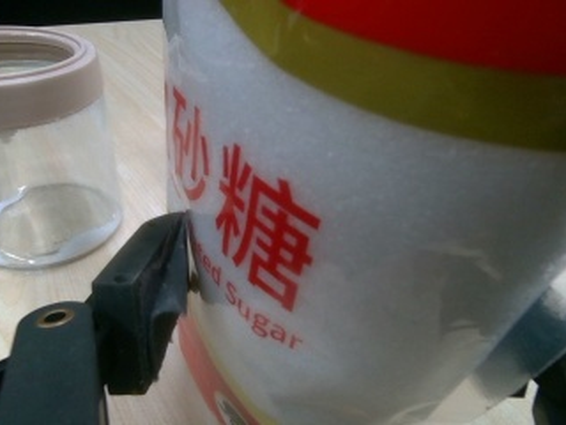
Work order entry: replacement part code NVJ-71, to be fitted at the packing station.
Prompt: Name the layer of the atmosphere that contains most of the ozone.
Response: The stratosphere.

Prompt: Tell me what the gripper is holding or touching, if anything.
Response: A bag of sugar.

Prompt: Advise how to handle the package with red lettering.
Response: Grip gently to avoid tearing it.

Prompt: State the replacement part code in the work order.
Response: NVJ-71

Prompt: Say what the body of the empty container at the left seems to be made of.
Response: It seems to be made of clear plastic or glass.

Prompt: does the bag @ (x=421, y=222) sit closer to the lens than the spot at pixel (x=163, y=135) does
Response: yes

